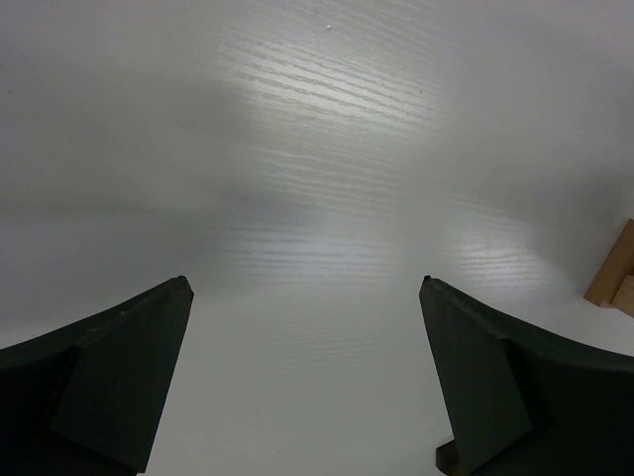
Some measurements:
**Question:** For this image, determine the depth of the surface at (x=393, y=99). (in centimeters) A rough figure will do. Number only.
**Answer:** 19

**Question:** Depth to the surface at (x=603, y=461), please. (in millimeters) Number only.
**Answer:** 59

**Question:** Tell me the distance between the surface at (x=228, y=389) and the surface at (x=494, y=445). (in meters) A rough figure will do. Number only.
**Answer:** 0.18

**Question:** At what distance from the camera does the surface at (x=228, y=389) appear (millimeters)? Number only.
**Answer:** 232

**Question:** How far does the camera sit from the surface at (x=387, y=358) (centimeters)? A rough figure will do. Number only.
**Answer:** 27

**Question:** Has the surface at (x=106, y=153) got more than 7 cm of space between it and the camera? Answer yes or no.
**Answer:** Yes.

